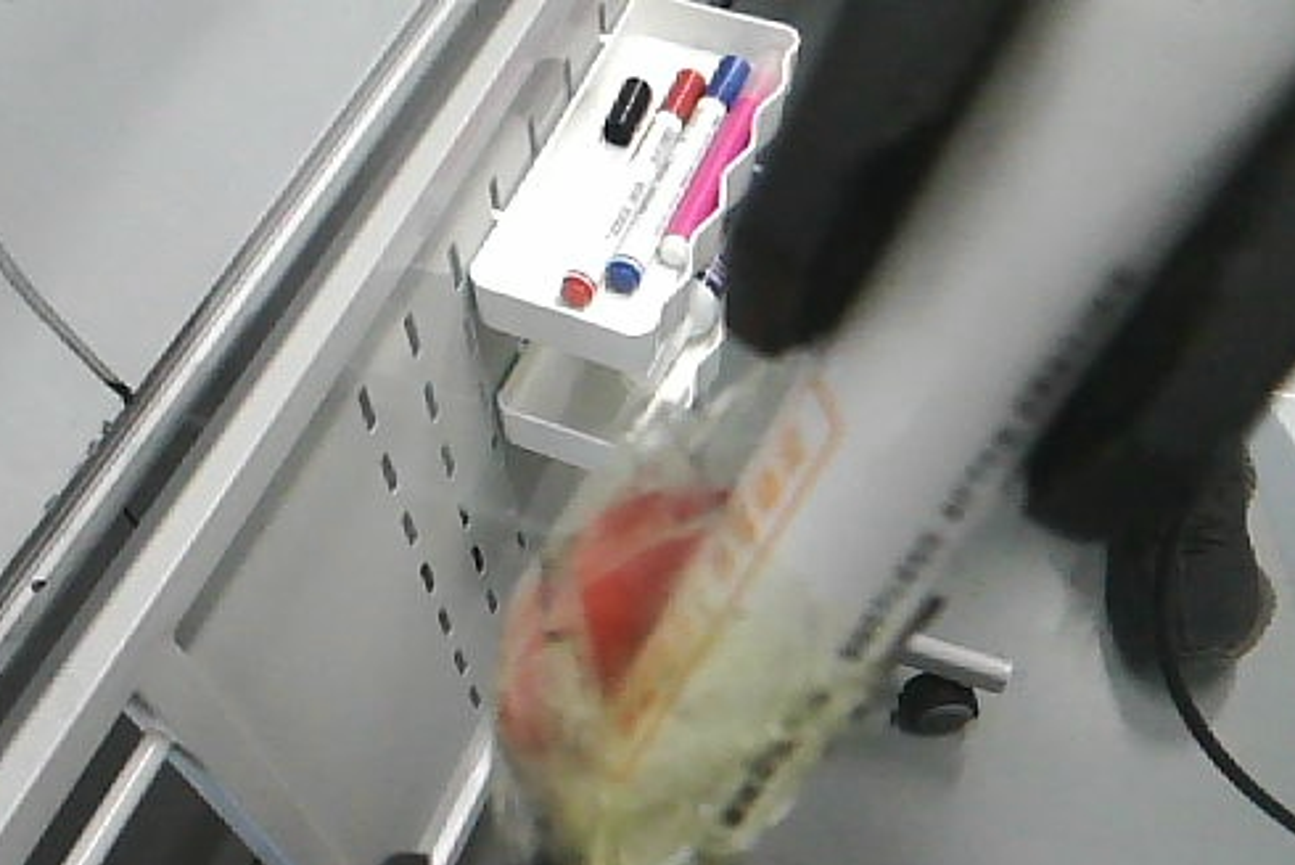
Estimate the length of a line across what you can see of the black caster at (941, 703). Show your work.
True span ≈ 7.3 cm
Opposite edges: (897, 703), (976, 703)
Apparent span = 976 − 897 = 79 px
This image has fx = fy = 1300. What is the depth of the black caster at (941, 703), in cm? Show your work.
Depth = focal length × true span / apparent span = 1300 × 7.3 / 79 = 120.1 cm
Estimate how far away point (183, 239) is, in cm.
36.3
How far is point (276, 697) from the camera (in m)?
0.507
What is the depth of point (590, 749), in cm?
9.0
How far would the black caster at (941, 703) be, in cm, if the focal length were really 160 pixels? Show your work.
Depth = focal length × true span / apparent span = 160 × 7.3 / 79 = 14.8 cm
